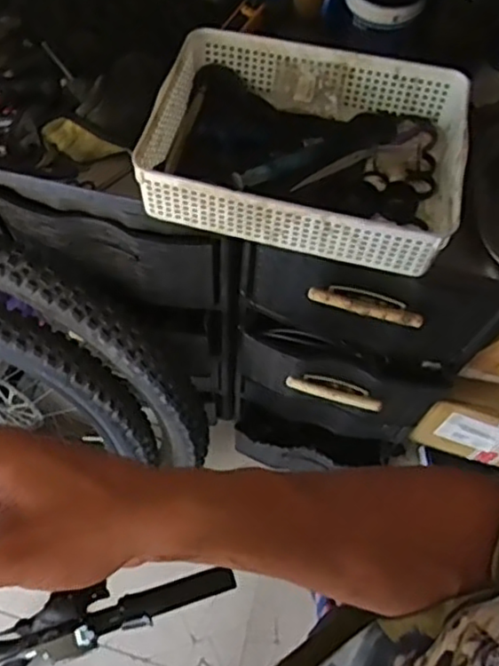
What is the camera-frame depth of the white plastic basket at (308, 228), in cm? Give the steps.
Edge pixels: (144, 125), (463, 188)
Physical size across the line of sight: about 36.7 cm
Apparent size = sqrt((463 - 144)^2 + (188 - 125)^2) = 325 px
Focal length: about 660 px
Distance from the camera = focal length * physical size / apparent size = 660 * 36.7 / 325 = 74.5 cm
